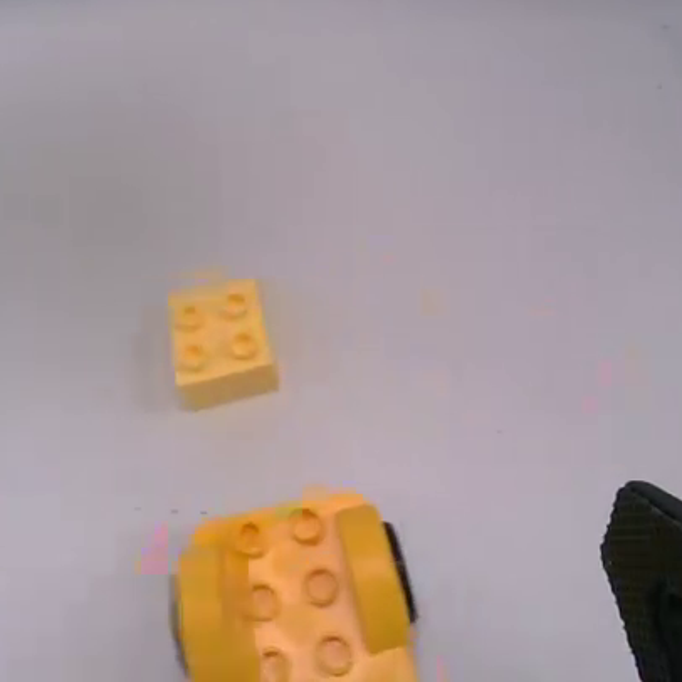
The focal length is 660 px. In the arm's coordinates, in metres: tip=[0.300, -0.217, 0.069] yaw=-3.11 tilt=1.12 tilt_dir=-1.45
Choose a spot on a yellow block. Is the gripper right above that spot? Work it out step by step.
Yellow block: pixel (220, 345)
Spot straight below the gripper: (354, 623)
Offset right in the picture ≈ -0.039 m
Offset up in the picture ≈ 0.086 m
Picture right, in the arm's axes = (cos(yaw), sin(yaw)) = (cos(-3.11), sin(-3.11)) = (-1.000, -0.032)
Picture up, in the arm's axes = (-sin(yaw), cos(yaw)) = (0.032, -1.000)
Move = offset right · picture right + offset up · picture up = -0.039 · (-1.000, -0.032) + 0.086 · (0.032, -1.000) = (0.042, -0.085) m
New position = tip + move = (0.300, -0.217) + (0.042, -0.085) = (0.342, -0.302) m
Length of the move = √(0.042² + (-0.085)²) = 0.095 m
Lined up (within 0.02 m)? 0.095 ≥ 0.02, so no
